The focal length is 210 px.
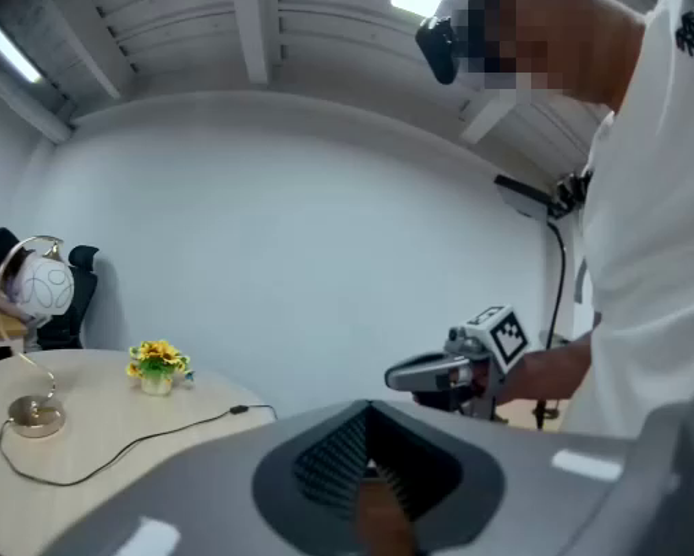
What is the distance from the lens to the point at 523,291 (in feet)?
4.559

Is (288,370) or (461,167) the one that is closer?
(288,370)

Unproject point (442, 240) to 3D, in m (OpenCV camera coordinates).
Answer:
(0.649, -0.265, 1.329)

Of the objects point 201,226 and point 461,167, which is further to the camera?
point 461,167

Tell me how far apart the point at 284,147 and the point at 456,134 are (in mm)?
1376

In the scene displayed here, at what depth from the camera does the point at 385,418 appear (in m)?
0.082

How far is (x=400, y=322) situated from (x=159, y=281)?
159.1 cm

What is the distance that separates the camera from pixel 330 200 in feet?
4.152

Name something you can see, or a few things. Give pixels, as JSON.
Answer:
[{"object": "lamp", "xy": [39, 296]}]

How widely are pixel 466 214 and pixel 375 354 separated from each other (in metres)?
1.188

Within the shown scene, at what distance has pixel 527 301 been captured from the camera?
4.546 feet

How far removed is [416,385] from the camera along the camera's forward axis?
221 mm

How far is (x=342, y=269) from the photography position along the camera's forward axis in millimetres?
1225

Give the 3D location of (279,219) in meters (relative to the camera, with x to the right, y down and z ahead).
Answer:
(-0.405, -0.358, 1.216)

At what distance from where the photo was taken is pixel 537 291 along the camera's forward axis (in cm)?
141.8

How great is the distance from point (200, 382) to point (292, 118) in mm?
1716

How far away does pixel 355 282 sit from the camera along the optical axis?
4.013 ft
